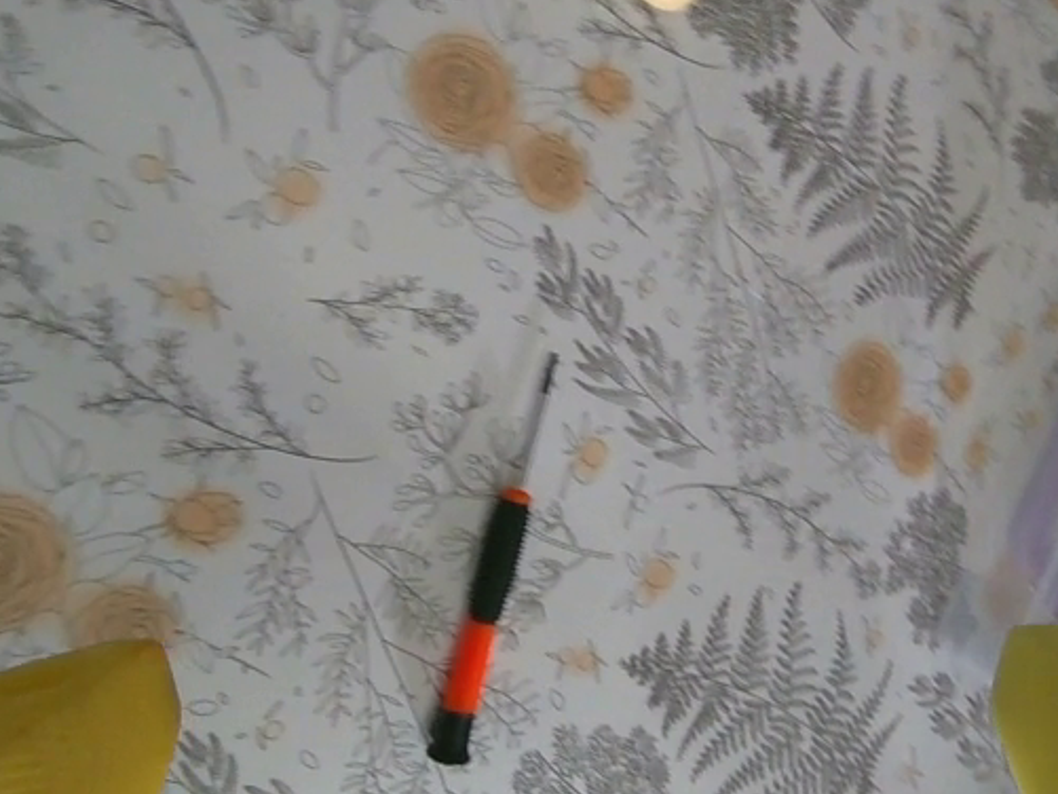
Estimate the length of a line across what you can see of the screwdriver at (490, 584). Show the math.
Physical size: about 14.4 cm
Opposite edges: (445, 762), (549, 355)
Size in pixels = sqrt((549 - 445)^2 + (762 - 355)^2) = 420 px
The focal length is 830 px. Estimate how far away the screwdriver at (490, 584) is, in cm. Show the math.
Depth = focal length * physical size / size in pixels = 830 * 14.4 / 420 = 28.5 cm
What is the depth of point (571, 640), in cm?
30.9
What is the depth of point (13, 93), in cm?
22.7
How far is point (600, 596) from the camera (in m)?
0.314
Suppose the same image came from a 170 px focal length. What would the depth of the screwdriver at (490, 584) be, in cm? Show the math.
Depth = focal length * physical size / size in pixels = 170 * 14.4 / 420 = 5.8 cm
